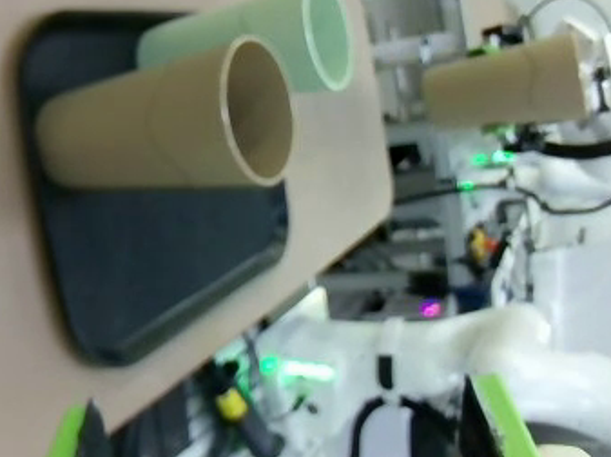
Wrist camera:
How much is the width of the taupe cup at (203, 118)? Measure in metres. Number only. 0.072
How long is the taupe cup at (203, 118) at its longest point? Measure in metres. Number only. 0.168
Depth-wise, which is further back, the green cup at (300, 19) or the taupe cup at (203, 118)? green cup
Measure the taupe cup at (203, 118) to the green cup at (300, 19), straight line. Measure in metres. Number only. 0.138
